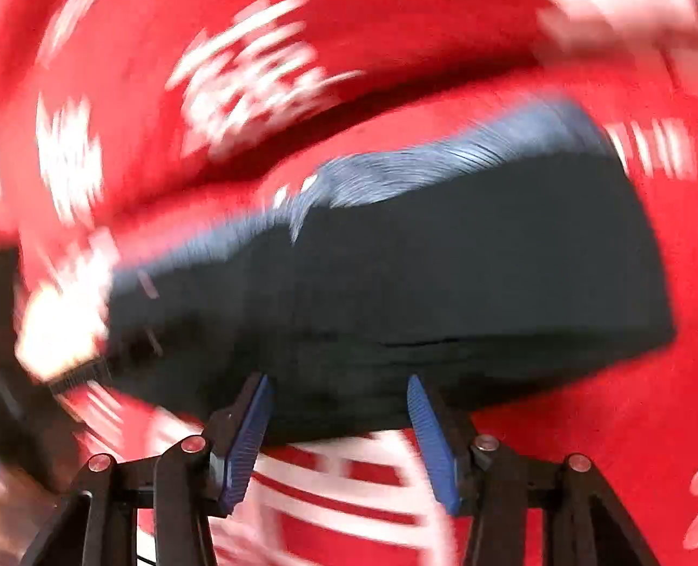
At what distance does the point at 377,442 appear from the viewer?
0.606ft

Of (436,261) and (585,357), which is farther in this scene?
(436,261)

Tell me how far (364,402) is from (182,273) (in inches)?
9.48

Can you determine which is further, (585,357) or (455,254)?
(455,254)

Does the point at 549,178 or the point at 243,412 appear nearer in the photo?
the point at 243,412

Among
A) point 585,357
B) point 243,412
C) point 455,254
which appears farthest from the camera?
point 455,254

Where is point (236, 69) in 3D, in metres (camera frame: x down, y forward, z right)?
(-0.185, 0.233, -0.095)

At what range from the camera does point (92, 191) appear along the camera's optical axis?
35.5 cm

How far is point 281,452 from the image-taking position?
0.683 ft

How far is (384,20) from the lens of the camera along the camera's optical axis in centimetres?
18.7

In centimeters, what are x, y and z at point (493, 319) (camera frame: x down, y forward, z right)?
(2.0, 17.4, 8.1)

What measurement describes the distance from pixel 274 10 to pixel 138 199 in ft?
1.00

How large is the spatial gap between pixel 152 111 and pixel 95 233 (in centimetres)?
31.1

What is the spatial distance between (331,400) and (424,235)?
0.12 m

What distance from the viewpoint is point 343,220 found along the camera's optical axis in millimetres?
247

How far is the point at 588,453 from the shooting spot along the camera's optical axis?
128 mm

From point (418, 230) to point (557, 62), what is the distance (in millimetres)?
192

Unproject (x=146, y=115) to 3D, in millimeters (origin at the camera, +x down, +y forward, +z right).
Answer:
(-179, 272, -212)

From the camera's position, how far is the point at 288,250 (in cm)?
26.5

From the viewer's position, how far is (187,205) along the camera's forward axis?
0.39m

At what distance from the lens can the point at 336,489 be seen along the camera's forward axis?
0.614ft

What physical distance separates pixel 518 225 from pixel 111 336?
1.441 ft

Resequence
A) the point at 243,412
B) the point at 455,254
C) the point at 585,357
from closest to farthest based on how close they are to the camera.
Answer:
the point at 243,412 → the point at 585,357 → the point at 455,254
